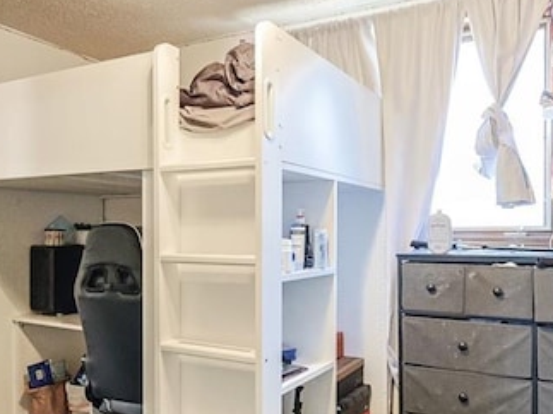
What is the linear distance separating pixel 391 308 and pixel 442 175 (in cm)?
72

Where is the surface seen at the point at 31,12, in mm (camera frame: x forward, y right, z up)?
(3086, -1346, 1058)

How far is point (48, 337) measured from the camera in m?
3.33

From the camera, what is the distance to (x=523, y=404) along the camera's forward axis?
1.97m

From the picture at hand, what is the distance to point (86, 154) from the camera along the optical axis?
2195 mm

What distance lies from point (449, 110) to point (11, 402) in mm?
3012

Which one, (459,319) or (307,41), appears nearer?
(459,319)

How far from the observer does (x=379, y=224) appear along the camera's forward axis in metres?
2.57

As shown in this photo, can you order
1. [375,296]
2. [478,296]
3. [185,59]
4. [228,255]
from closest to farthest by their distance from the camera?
[228,255], [478,296], [375,296], [185,59]

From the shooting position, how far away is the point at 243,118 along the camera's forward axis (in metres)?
1.72

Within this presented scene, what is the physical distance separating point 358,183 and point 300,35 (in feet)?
3.50

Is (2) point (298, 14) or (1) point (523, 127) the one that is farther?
(2) point (298, 14)

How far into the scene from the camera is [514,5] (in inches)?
91.4

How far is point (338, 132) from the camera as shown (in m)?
2.13

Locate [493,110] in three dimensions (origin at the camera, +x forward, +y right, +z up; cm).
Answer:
(230, 96, 42)

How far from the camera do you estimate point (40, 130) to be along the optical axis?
93.1 inches

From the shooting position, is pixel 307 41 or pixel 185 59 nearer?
pixel 307 41

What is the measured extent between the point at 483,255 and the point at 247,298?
1016 mm

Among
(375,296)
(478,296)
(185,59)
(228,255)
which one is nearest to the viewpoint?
(228,255)

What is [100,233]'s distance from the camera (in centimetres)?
240

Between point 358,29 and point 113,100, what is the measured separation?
1303mm

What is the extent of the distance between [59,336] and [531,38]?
315cm

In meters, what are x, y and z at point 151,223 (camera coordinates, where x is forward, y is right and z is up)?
(1.94, -0.46, -0.07)
